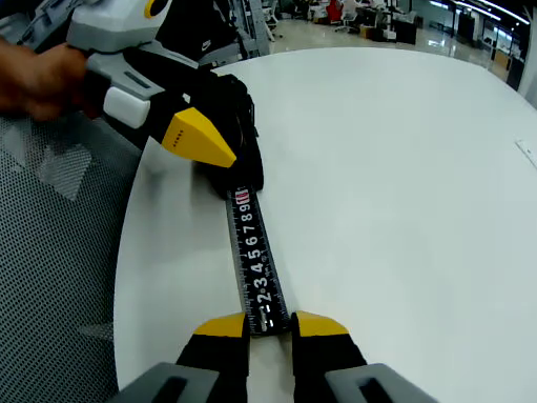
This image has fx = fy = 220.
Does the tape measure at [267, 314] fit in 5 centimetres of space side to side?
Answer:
yes
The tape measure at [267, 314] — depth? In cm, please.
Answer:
About 11.5 centimetres from the camera.
